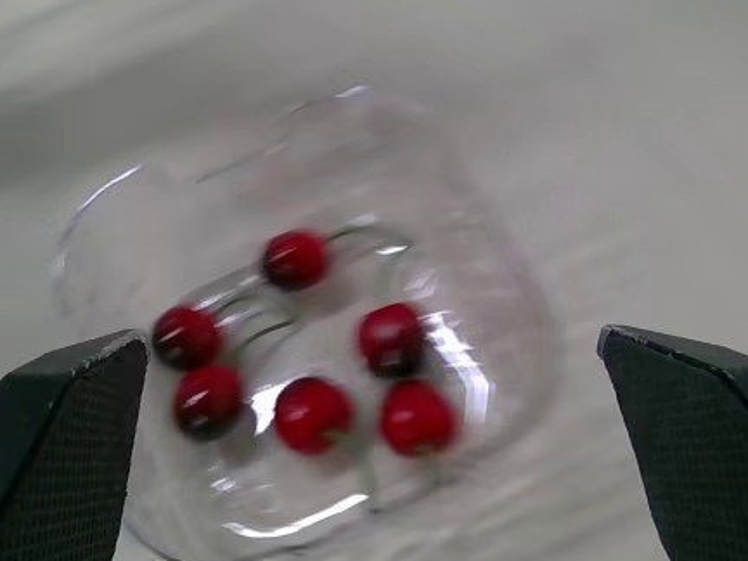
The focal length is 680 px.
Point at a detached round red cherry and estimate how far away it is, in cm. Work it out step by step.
Location: (296, 258)
Opposite edges: (262, 260), (328, 260)
Size in the image = 328 - 262 = 66 px
Actual size ~ 2.9 cm
Distance from the camera = focal length * actual size / size in the image = 680 * 2.9 / 66 = 29.9 cm
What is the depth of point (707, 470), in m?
0.077
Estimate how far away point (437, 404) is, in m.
0.255
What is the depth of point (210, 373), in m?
0.271
